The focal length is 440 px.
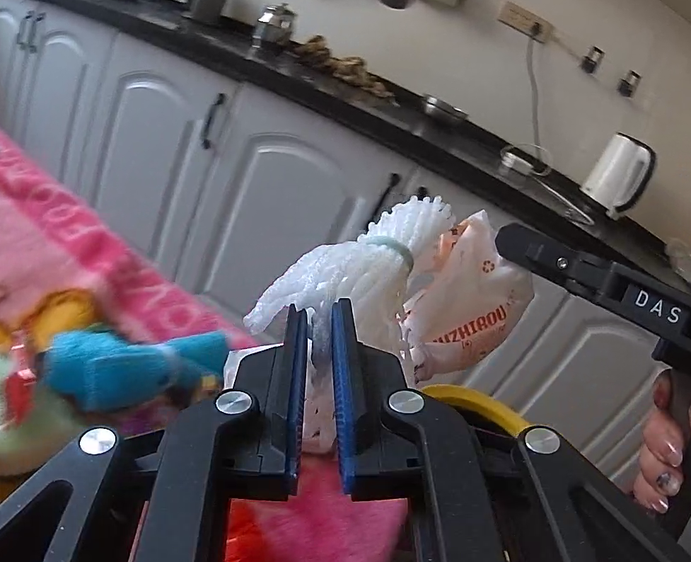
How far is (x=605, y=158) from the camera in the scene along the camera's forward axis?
3.370 feet

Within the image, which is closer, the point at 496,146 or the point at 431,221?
the point at 431,221

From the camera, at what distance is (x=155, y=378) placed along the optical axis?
0.264 metres

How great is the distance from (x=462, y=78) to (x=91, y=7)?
1075 millimetres

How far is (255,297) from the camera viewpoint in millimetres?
996

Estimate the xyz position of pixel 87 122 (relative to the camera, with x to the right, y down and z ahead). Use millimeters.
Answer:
(-682, -399, 948)

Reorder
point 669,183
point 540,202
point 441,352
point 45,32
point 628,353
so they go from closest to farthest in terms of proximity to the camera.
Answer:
1. point 441,352
2. point 540,202
3. point 628,353
4. point 45,32
5. point 669,183

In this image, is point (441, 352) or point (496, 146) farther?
point (496, 146)

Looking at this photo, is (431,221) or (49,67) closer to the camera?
(431,221)

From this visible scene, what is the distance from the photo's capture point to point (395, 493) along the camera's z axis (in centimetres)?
7.6

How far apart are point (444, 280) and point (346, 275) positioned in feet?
0.244

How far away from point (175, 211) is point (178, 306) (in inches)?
25.43

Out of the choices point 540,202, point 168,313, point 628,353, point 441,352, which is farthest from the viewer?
point 628,353

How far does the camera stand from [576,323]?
80.9 cm

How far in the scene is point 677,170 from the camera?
1.082 m

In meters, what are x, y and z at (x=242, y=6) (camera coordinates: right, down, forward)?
(-0.345, -0.928, 1.240)

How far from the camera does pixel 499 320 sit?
217mm

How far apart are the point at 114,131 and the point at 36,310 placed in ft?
2.662

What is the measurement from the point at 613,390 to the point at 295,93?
0.944 meters

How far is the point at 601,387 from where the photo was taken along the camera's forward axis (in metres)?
0.848

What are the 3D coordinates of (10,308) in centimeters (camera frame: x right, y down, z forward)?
(-27.5, 3.5, 28.4)

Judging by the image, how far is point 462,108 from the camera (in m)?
1.208

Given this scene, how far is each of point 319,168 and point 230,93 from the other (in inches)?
9.73
